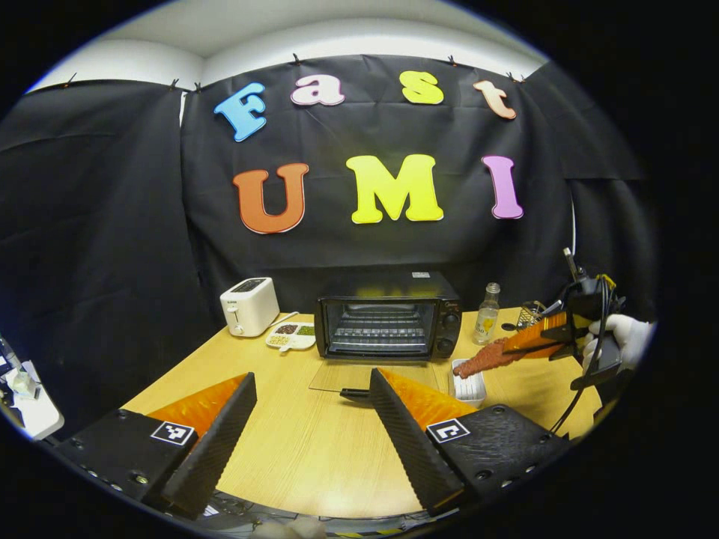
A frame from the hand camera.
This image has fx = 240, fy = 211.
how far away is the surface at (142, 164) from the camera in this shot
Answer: about 21.1in
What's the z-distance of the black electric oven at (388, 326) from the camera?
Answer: about 25.7in
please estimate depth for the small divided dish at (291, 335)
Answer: about 26.2in
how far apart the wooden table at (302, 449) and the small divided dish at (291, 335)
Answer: about 16.4in
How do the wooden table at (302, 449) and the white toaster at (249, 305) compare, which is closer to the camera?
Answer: the wooden table
